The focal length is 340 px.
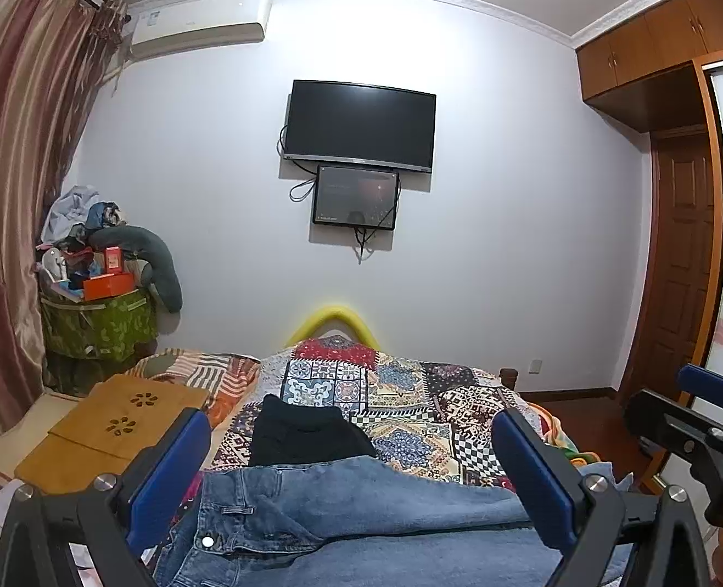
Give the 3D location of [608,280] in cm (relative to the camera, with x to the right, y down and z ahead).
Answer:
(165.0, -11.5, 180.8)

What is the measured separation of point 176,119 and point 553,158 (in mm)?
2105

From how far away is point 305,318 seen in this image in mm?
1692

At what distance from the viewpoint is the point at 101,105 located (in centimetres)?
133.1

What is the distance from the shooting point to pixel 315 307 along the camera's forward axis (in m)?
1.686

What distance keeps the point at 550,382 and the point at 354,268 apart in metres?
1.487

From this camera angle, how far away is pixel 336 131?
1.468 meters

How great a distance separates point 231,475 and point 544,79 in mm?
2339

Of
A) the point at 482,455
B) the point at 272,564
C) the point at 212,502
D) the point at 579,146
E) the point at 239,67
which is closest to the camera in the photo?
the point at 272,564

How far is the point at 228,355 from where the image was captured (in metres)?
1.105

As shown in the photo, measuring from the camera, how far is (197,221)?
1.542 m

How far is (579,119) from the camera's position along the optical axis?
1581 mm

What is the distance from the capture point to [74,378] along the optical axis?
1229 millimetres

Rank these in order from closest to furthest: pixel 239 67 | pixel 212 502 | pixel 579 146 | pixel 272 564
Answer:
pixel 272 564, pixel 212 502, pixel 239 67, pixel 579 146

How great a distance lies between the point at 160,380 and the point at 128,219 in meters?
1.121

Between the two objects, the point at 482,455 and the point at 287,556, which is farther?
the point at 482,455

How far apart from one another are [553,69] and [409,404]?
2132mm

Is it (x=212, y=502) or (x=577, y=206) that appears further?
(x=577, y=206)

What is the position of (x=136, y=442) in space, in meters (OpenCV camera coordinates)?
(-0.473, 0.307, 0.540)

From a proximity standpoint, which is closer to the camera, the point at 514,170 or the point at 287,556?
the point at 287,556

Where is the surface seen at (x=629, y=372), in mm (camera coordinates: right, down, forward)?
(1913, 515, 1776)

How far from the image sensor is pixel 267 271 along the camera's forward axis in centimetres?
162.9

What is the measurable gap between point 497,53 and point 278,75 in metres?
1.241
